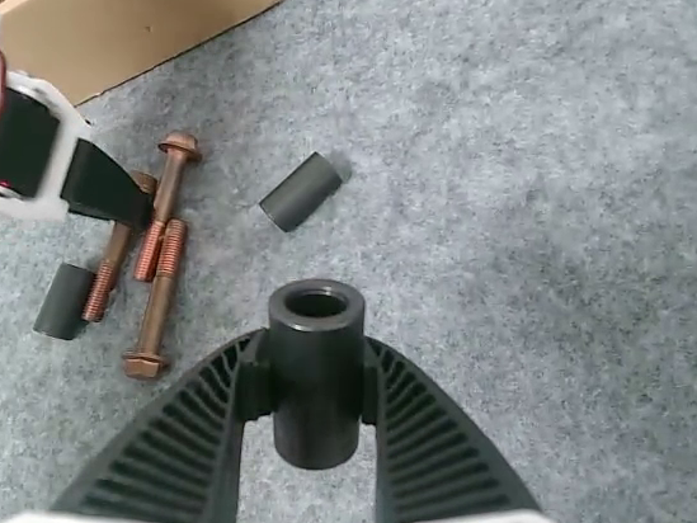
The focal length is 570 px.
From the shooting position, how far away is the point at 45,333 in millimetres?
261

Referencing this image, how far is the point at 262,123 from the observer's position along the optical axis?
11.04 inches

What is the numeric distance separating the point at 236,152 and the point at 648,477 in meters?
0.216

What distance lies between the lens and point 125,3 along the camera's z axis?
0.276 metres

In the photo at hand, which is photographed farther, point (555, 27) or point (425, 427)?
point (555, 27)

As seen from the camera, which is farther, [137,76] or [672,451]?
[137,76]

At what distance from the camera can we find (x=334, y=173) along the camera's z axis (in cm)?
24.4

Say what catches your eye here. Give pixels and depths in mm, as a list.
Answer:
- sleeve (314, 414): 118 mm

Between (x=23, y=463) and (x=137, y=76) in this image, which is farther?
(x=137, y=76)

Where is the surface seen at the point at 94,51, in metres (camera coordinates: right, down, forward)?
(-0.131, -0.109, 0.297)

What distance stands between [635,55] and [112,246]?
24.2 cm

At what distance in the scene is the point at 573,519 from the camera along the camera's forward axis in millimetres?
187

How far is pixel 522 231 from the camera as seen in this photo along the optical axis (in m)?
0.221

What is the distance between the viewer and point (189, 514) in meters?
0.080

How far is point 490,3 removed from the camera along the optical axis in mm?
259

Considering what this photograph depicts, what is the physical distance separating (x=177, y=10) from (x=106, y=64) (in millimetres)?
51

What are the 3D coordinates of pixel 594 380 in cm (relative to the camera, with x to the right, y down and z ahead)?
(8.4, 4.1, 19.7)

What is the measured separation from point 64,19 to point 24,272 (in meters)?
0.128
